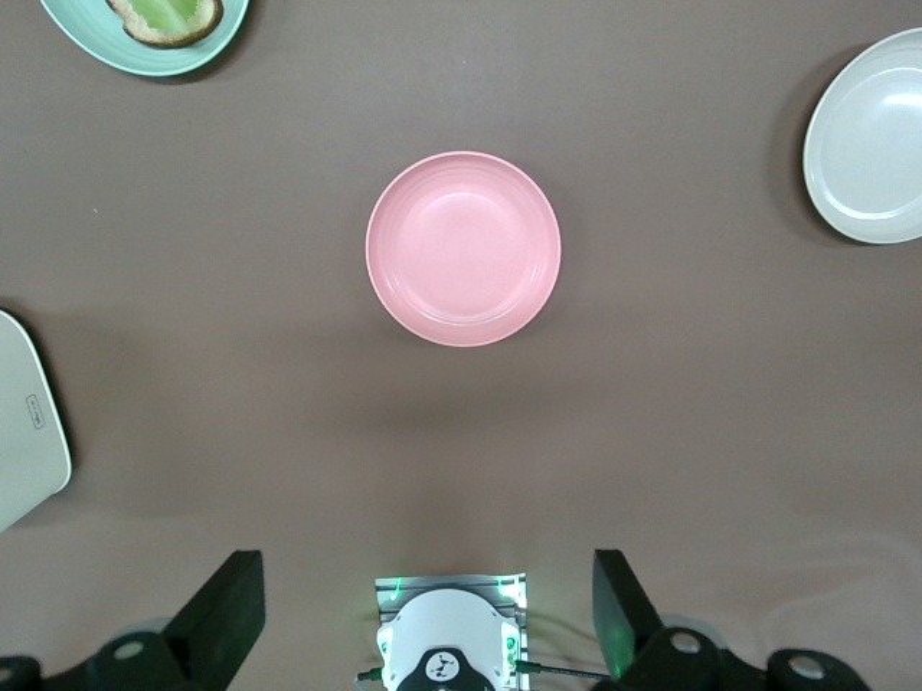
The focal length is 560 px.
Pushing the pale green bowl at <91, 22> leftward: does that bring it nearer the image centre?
no
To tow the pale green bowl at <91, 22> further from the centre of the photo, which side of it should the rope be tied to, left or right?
left
